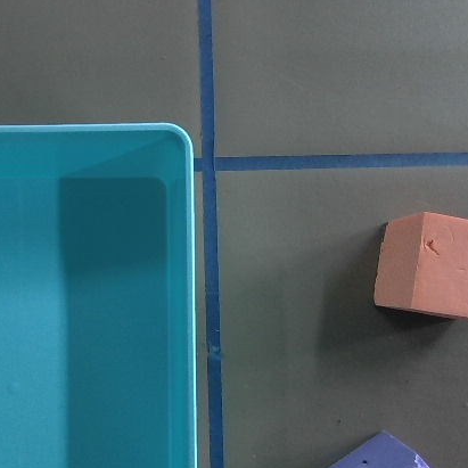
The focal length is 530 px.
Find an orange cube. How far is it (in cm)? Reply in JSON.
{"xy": [449, 267], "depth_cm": 32.4}
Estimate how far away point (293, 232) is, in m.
0.38
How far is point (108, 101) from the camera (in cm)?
38.2
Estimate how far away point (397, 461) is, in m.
0.33
